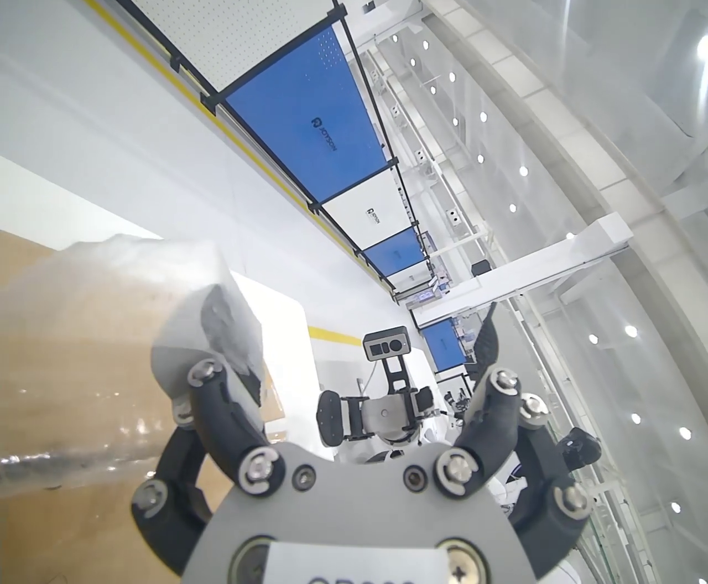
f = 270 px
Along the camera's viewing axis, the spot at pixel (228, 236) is 1.59 m out.
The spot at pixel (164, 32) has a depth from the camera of 1.47 m.
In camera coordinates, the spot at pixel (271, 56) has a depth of 1.79 m.
